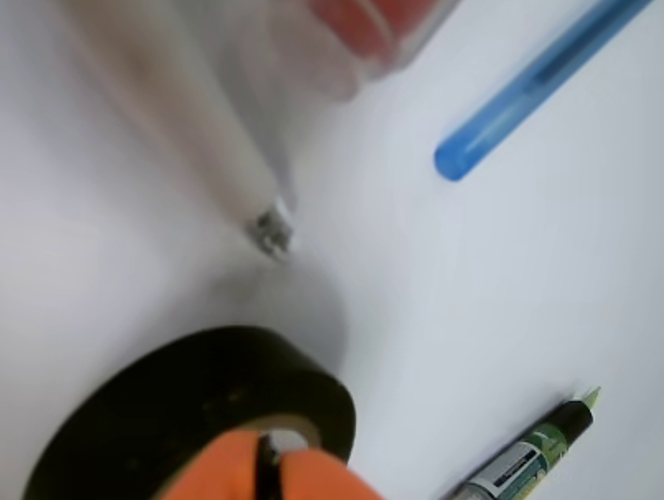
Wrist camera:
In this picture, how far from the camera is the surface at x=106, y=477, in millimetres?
About 79 millimetres.
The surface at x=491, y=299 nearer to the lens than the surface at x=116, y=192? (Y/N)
N.
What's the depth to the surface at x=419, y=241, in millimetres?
The camera is 134 millimetres from the surface at x=419, y=241.
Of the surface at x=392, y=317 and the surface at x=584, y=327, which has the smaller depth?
The surface at x=392, y=317 is nearer the lens.
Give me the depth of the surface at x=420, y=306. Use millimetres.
Close to 148 millimetres.
